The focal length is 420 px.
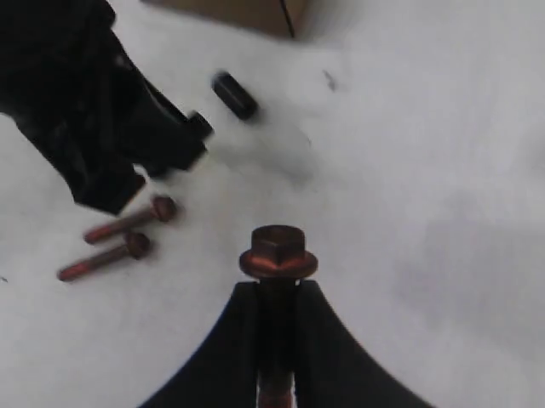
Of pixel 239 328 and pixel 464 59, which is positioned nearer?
pixel 239 328

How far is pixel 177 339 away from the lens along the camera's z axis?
0.252 meters

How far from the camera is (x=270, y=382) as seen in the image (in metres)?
0.105

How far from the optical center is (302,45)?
27.7 centimetres

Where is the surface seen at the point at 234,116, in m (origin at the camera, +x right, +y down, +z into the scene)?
(-0.027, -0.047, 0.277)

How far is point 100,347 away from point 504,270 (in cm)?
24.1

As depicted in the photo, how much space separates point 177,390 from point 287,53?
244 millimetres

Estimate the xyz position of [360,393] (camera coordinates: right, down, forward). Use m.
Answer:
(0.014, 0.034, 0.068)

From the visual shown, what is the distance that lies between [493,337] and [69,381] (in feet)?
0.813

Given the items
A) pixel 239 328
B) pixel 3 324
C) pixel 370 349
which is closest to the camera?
pixel 239 328

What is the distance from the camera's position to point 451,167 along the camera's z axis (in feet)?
0.808

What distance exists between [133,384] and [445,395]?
0.177 meters

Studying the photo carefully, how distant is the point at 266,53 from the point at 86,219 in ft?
0.537

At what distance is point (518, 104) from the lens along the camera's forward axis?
0.809 ft

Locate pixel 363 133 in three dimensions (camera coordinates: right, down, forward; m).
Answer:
(0.055, -0.033, 0.260)

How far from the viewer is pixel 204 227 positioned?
264mm

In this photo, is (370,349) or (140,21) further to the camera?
(140,21)

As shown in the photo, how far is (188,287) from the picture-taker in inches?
10.15

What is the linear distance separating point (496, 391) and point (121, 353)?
212 mm

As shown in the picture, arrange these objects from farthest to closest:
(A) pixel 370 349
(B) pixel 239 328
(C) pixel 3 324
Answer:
1. (C) pixel 3 324
2. (A) pixel 370 349
3. (B) pixel 239 328

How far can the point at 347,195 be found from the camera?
9.98 inches

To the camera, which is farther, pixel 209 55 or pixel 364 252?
pixel 209 55

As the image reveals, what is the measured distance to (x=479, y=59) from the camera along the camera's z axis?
25.6 centimetres
